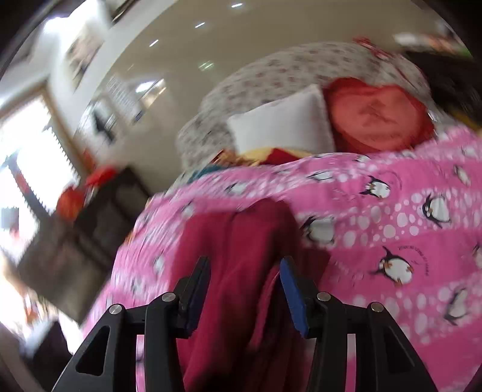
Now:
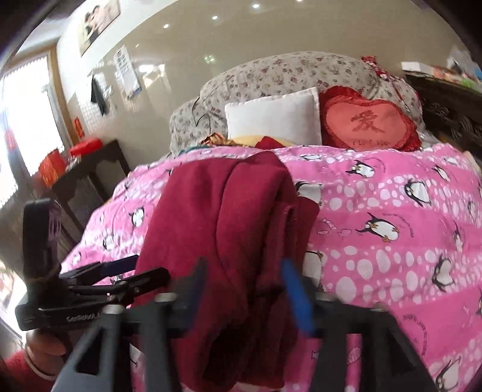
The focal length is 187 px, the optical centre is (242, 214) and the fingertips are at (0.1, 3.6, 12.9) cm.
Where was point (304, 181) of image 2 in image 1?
[315, 214]
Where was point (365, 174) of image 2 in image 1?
[381, 194]
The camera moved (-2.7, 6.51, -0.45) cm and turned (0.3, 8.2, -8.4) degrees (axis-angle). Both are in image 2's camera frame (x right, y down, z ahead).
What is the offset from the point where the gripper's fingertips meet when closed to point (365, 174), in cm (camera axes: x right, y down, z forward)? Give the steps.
In image 1: (381, 194)
Lens distortion: too large to triangulate
Depth ≈ 25.2 cm
Right of the camera ≈ 20.2 cm
Down from the camera ≈ -6.5 cm
Offset = (right, down, depth) - fingertips = (20.2, -6.5, 25.2) - (0.1, 3.6, 12.9) = (20.1, -10.1, 12.3) cm
Would the fingertips close on that exact spot? no
